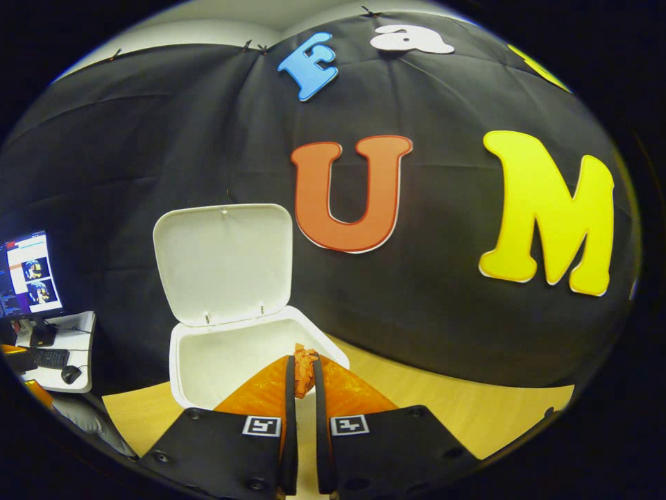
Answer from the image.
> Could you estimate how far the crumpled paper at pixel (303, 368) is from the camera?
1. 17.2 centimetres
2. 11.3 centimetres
2
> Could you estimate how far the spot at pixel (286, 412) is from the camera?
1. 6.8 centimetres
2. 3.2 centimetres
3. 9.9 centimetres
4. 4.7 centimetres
1
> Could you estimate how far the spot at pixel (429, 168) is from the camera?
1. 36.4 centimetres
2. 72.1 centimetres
1
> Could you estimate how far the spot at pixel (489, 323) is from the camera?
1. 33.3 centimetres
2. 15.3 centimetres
1
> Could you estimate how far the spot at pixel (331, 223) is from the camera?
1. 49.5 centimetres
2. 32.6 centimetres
1
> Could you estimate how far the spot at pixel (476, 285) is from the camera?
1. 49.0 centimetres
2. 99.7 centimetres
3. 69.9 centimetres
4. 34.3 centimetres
4
